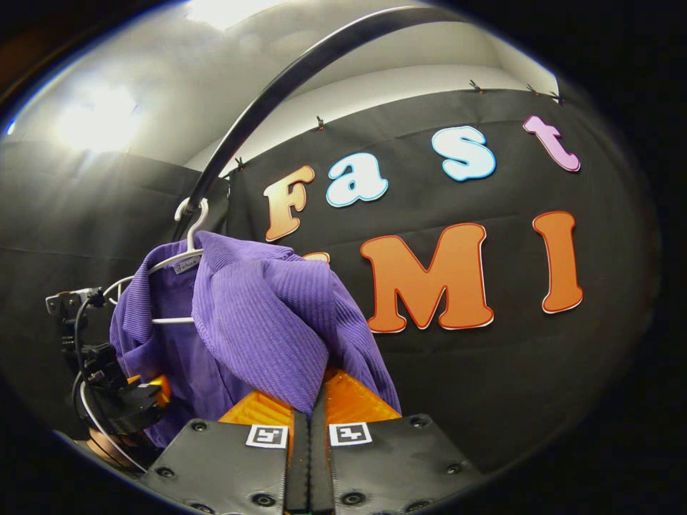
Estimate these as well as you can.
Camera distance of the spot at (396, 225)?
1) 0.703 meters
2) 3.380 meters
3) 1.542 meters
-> 1) 0.703 meters
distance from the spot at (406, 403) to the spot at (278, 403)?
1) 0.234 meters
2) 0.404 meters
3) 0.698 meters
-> 3) 0.698 meters
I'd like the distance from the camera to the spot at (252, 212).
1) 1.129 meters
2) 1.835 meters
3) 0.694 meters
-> 1) 1.129 meters
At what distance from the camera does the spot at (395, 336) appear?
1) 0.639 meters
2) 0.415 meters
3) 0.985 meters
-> 1) 0.639 meters
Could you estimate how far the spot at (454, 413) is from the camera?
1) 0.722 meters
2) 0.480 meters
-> 2) 0.480 meters
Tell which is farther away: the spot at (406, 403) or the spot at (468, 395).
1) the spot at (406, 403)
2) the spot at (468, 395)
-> 1) the spot at (406, 403)
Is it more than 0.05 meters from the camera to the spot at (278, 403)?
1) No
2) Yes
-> 2) Yes
